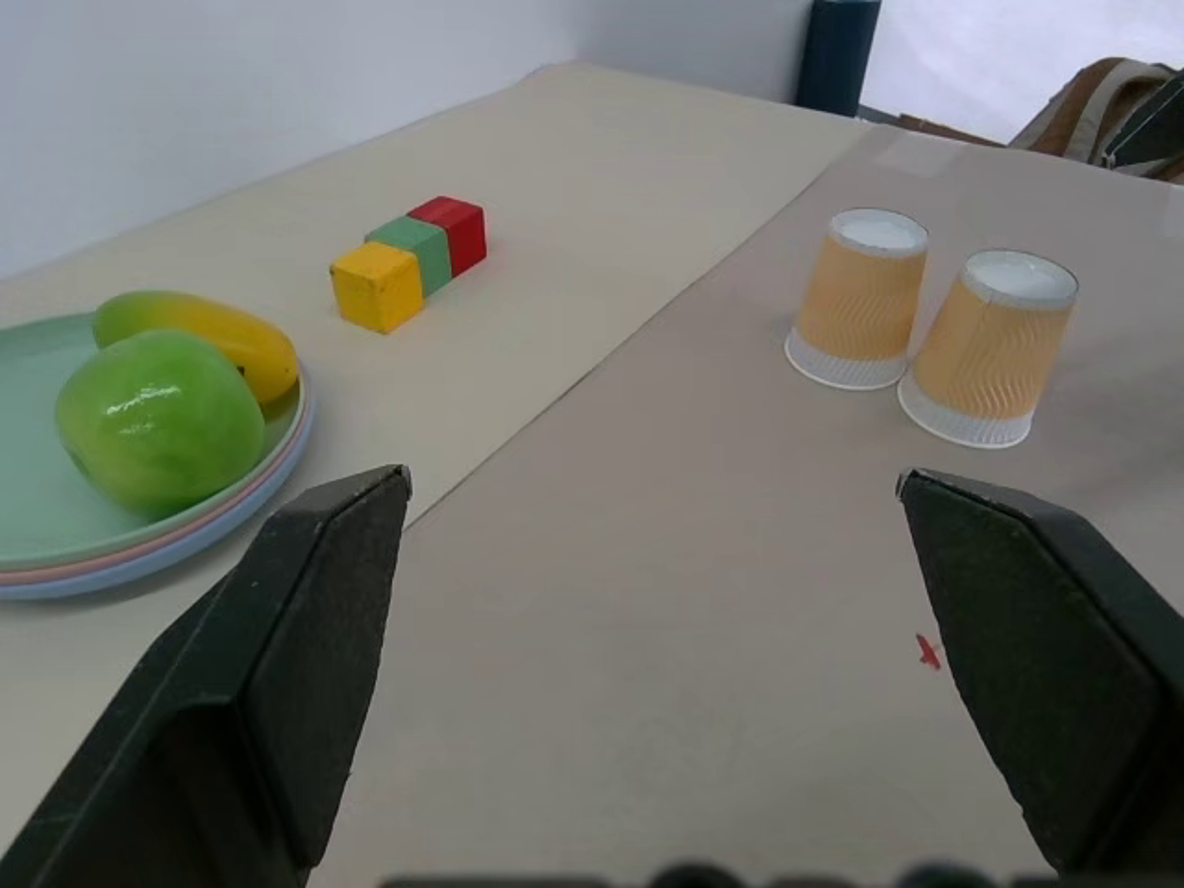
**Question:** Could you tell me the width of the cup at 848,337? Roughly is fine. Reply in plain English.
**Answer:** The true width of the cup at 848,337 is 2 inches.

